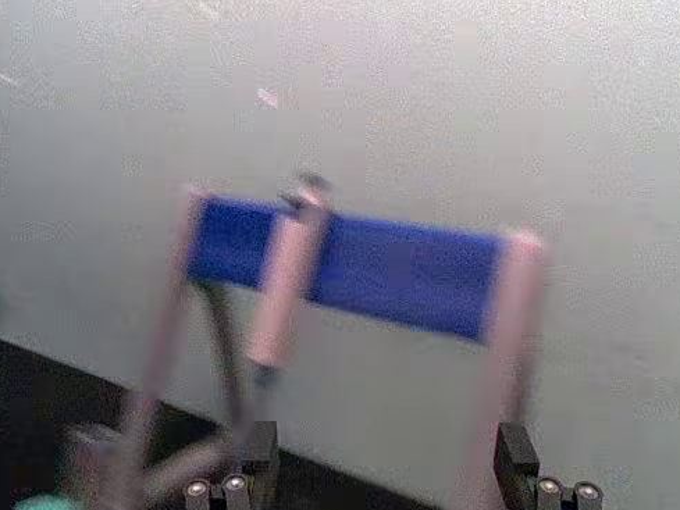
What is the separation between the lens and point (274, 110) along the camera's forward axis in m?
0.551

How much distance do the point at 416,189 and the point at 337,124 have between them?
0.101 m

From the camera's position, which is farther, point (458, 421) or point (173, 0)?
point (173, 0)

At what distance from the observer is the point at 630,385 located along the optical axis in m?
0.413

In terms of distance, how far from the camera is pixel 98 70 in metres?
0.669

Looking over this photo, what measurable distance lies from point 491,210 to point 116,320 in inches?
19.77

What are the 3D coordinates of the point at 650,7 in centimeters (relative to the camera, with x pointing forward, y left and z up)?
(38.3, -22.2, 17.7)

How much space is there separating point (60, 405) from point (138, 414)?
0.248 meters

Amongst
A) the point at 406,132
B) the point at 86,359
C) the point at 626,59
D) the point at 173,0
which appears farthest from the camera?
the point at 86,359

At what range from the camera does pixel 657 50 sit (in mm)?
383

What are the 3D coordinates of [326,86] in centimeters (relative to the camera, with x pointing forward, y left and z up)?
(51.8, 1.3, 15.8)

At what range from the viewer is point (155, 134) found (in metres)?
0.637

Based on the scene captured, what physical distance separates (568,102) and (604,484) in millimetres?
305

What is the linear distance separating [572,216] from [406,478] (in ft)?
0.953

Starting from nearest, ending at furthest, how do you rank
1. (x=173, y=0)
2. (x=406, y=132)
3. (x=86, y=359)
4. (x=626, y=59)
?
(x=626, y=59) < (x=406, y=132) < (x=173, y=0) < (x=86, y=359)

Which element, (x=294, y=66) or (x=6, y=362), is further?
(x=6, y=362)

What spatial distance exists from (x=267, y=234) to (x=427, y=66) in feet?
0.653

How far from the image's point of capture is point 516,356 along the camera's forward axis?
0.322 m

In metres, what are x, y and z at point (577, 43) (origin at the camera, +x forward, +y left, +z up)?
(0.408, -0.180, 0.160)

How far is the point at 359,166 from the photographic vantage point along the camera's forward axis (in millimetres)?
511

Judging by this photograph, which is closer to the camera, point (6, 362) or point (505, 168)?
point (505, 168)

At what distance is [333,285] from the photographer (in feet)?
1.292

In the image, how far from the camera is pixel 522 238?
0.333 metres
